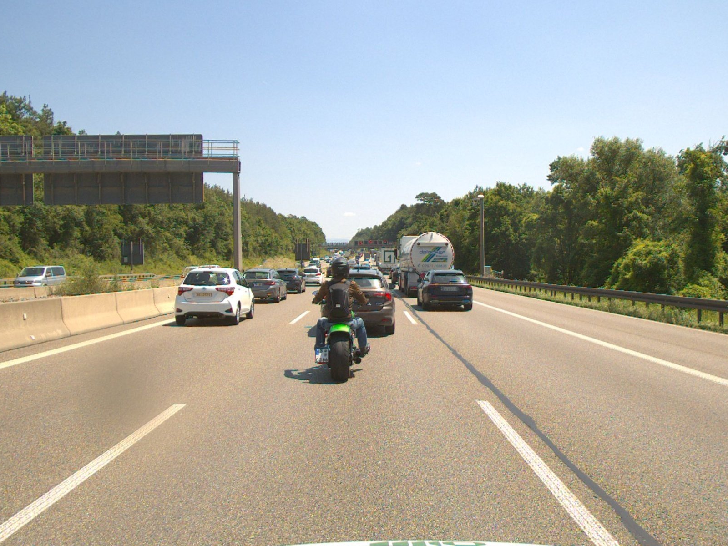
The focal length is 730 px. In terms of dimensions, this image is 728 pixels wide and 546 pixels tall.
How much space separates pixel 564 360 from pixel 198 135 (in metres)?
36.6

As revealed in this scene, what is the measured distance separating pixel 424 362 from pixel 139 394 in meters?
4.92

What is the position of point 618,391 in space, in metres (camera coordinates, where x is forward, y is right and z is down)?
(9.32, 3.26, 1.45)

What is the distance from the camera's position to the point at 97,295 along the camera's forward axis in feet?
61.0

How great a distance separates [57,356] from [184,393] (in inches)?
196

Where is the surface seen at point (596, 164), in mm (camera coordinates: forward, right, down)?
(64920, 20754, -9270)

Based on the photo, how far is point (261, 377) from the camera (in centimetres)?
1055

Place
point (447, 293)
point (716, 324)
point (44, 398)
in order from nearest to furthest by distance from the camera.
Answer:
point (44, 398) < point (716, 324) < point (447, 293)

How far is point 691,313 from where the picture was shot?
2174 centimetres

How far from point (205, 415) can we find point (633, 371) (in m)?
6.66

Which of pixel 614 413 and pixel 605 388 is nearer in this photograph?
pixel 614 413

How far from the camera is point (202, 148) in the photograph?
4422cm

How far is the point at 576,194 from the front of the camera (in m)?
66.1

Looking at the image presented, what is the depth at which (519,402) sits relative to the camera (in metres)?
8.61

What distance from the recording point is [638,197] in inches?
2257

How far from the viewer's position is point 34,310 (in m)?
15.0

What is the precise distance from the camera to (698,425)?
740 centimetres

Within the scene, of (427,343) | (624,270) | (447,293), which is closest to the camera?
(427,343)

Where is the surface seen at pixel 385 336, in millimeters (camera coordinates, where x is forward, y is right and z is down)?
(17036, 496, 1398)

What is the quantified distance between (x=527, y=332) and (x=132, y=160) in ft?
106

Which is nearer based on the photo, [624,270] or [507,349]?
[507,349]

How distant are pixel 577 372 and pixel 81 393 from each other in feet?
22.7
